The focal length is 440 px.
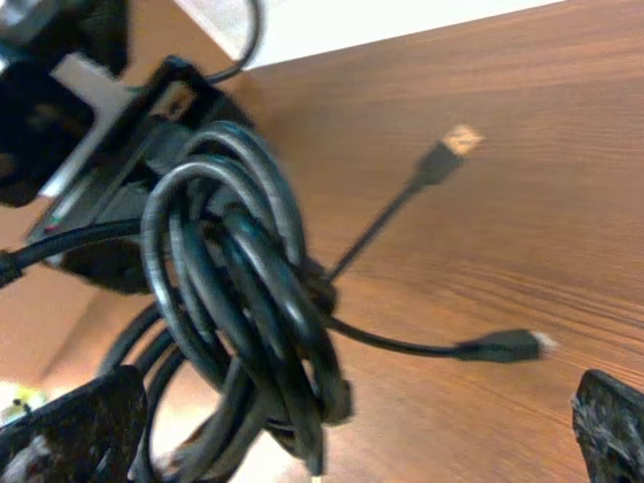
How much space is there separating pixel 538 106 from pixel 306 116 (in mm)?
424

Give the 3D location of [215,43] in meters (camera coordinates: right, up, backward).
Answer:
(-0.245, 0.459, -1.030)

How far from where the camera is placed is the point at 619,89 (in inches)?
16.26

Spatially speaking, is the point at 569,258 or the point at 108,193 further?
the point at 569,258

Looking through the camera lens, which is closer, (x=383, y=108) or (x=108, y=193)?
(x=108, y=193)

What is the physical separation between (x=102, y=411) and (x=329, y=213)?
1.718 ft

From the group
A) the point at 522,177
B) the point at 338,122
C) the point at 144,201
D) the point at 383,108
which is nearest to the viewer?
the point at 144,201

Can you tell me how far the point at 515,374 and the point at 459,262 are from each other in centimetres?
12.6

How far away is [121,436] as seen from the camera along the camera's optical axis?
3.55 inches

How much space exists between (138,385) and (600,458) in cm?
9.6

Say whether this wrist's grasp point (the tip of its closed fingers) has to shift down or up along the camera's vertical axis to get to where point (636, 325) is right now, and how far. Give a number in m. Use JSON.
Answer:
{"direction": "down", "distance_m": 0.028}

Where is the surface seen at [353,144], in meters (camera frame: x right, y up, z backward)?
(0.048, 0.145, -0.649)

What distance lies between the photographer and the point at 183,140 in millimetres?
177

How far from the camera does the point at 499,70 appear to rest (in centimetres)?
53.5

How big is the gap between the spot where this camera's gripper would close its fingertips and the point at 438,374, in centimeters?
31.9

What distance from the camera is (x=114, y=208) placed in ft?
0.565

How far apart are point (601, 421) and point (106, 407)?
0.095 meters

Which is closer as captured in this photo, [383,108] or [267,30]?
[383,108]

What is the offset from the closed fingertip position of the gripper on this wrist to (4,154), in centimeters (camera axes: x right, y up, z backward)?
(-10.8, 6.2, -5.1)

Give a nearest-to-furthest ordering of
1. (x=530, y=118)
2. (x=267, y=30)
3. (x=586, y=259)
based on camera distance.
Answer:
(x=586, y=259) < (x=530, y=118) < (x=267, y=30)

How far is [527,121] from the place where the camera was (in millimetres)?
466

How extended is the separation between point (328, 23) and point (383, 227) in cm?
47.3

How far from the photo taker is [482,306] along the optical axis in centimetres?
39.0

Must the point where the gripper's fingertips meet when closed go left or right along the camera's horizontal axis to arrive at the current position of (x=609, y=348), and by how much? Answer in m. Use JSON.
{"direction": "right", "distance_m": 0.208}

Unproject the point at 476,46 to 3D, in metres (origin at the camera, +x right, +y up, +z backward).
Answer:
(0.216, 0.272, -0.587)

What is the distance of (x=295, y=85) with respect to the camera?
880 mm

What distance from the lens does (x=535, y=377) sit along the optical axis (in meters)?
0.331
